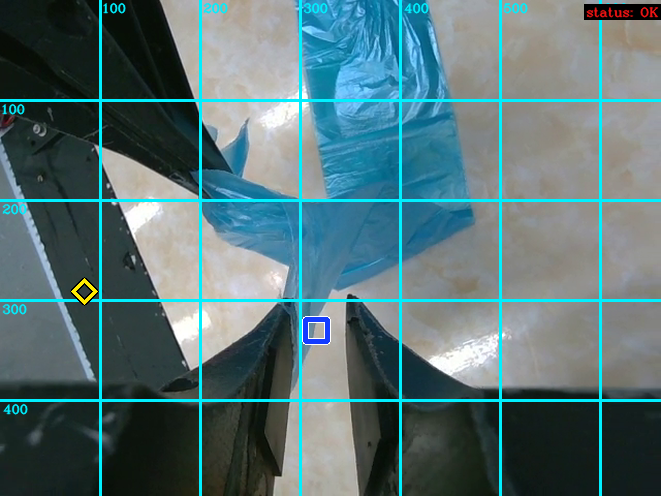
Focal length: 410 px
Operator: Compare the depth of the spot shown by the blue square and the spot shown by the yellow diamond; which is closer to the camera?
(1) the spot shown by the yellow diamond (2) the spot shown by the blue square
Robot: (2)
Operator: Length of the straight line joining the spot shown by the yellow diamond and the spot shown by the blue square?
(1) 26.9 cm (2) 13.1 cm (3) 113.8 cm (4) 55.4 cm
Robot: (1)
